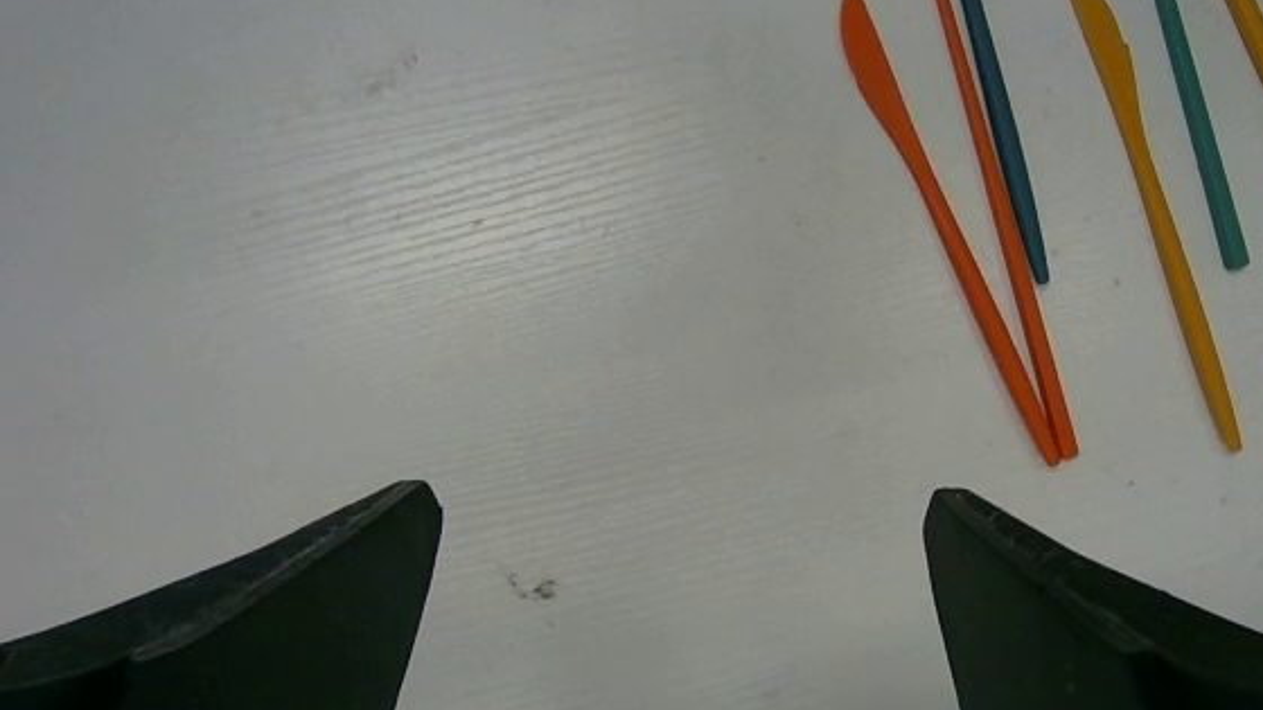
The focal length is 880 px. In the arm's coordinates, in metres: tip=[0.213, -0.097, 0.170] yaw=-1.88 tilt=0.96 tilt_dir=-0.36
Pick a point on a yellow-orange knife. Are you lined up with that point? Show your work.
Yellow-orange knife: at (1094, 16)
Where the gripper would land if lowered vertically: (663, 485)
Offset right in the picture ≈ 0.154 m
Offset up in the picture ≈ 0.171 m
Picture right, in the arm's axes = (cos(yaw), sin(yaw)) = (cos(-1.88), sin(-1.88)) = (-0.304, -0.953)
Picture up, in the arm's axes = (-sin(yaw), cos(yaw)) = (0.953, -0.304)
Move = offset right × picture right + offset up × picture up = 0.154 × (-0.304, -0.953) + 0.171 × (0.953, -0.304) = (0.116, -0.199) m
New position = tip + move = (0.213, -0.097) + (0.116, -0.199) = (0.329, -0.296) m
Distance to move = √(0.116² + (-0.199)²) = 0.230 m
Lined up (within 0.02 m)? 0.230 ≥ 0.02, so no
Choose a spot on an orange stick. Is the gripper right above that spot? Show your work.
Orange stick: at (864, 50)
Where the gripper would land if lowered vertically: (663, 485)
Offset right in the picture ≈ 0.069 m
Offset up in the picture ≈ 0.155 m
Picture right, in the arm's axes = (cos(yaw), sin(yaw)) = (cos(-1.88), sin(-1.88)) = (-0.304, -0.953)
Picture up, in the arm's axes = (-sin(yaw), cos(yaw)) = (0.953, -0.304)
Move = offset right × picture right + offset up × picture up = 0.069 × (-0.304, -0.953) + 0.155 × (0.953, -0.304) = (0.127, -0.113) m
New position = tip + move = (0.213, -0.097) + (0.127, -0.113) = (0.340, -0.210) m
Distance to move = √(0.127² + (-0.113)²) = 0.170 m
Lined up (within 0.02 m)? 0.170 ≥ 0.02, so no
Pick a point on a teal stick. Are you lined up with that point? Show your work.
Teal stick: at (1200, 129)
Where the gripper would land if lowered vertically: (663, 485)
Offset right in the picture ≈ 0.192 m
Offset up in the picture ≈ 0.129 m
Picture right, in the arm's axes = (cos(yaw), sin(yaw)) = (cos(-1.88), sin(-1.88)) = (-0.304, -0.953)
Picture up, in the arm's axes = (-sin(yaw), cos(yaw)) = (0.953, -0.304)
Move = offset right × picture right + offset up × picture up = 0.192 × (-0.304, -0.953) + 0.129 × (0.953, -0.304) = (0.065, -0.222) m
New position = tip + move = (0.213, -0.097) + (0.065, -0.222) = (0.278, -0.319) m
Distance to move = √(0.065² + (-0.222)²) = 0.231 m
Lined up (within 0.02 m)? 0.231 ≥ 0.02, so no
